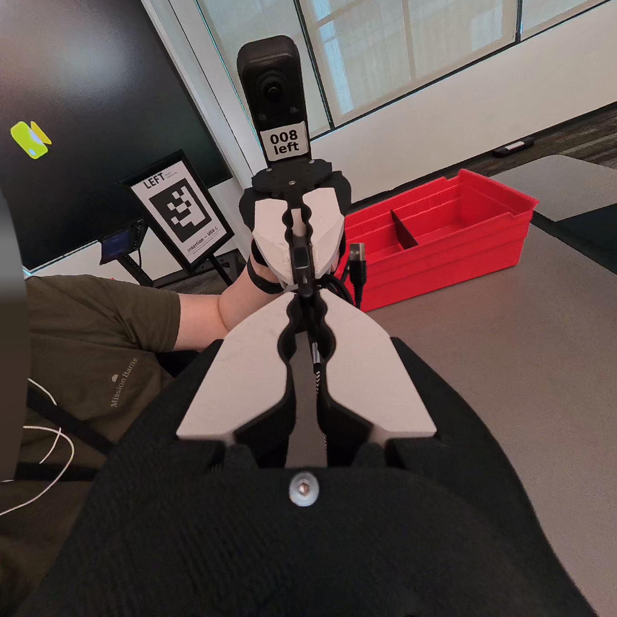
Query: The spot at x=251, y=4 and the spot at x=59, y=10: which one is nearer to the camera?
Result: spot at x=59, y=10
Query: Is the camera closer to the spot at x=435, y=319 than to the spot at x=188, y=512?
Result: no
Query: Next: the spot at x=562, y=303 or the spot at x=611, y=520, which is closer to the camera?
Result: spot at x=611, y=520
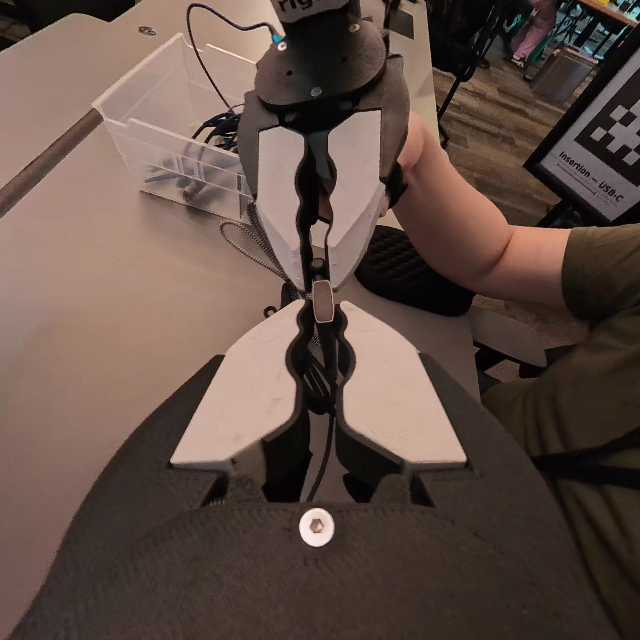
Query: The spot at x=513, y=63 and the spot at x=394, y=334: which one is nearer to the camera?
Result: spot at x=394, y=334
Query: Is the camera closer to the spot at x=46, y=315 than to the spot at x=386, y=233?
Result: yes
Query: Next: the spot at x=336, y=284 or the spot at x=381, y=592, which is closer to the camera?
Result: spot at x=381, y=592
